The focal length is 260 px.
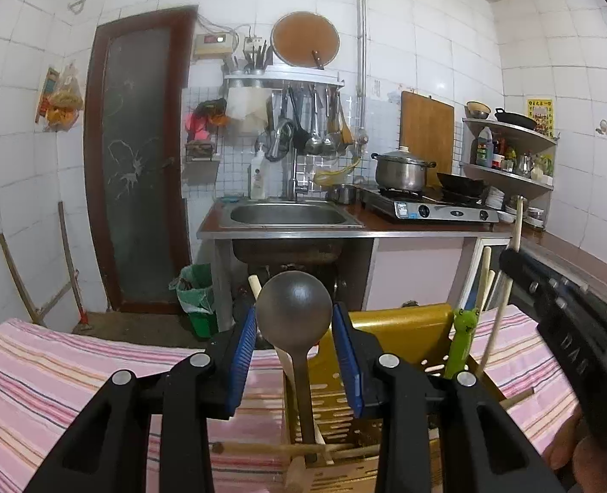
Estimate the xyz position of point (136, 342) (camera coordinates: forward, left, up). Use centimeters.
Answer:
(121.9, 94.5, -55.0)

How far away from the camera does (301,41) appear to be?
108.9 centimetres

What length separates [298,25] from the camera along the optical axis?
1.05 m

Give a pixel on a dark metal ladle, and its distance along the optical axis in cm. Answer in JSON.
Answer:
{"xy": [294, 306], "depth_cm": 11.4}

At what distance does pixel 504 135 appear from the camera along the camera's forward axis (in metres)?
1.32

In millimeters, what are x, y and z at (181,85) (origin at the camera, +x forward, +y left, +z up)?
(1075, 622, 834)

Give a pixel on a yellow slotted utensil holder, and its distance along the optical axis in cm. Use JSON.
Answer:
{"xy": [401, 329], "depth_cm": 16.6}

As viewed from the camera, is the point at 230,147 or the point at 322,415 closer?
the point at 322,415

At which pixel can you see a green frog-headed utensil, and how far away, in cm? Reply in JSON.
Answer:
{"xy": [461, 342], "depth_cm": 16.2}

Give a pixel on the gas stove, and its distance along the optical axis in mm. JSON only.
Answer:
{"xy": [431, 207], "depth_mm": 1030}

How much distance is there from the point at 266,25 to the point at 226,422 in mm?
1577

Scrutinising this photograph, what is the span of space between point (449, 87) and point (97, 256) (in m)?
2.54

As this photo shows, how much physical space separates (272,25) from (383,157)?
3.040 ft

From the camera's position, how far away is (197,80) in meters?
1.08

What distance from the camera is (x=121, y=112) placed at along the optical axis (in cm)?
105.1

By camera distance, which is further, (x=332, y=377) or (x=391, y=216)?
(x=391, y=216)

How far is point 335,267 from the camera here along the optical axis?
4.033 feet

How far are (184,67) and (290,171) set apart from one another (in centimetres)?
82.2

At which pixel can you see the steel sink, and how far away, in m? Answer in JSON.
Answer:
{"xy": [289, 216], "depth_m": 1.066}

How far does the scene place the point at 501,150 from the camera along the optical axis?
1.34m

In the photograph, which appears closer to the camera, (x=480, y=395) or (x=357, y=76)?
(x=480, y=395)

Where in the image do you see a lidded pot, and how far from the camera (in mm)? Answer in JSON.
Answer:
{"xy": [403, 171], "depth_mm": 1056}

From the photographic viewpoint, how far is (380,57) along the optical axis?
1207 mm
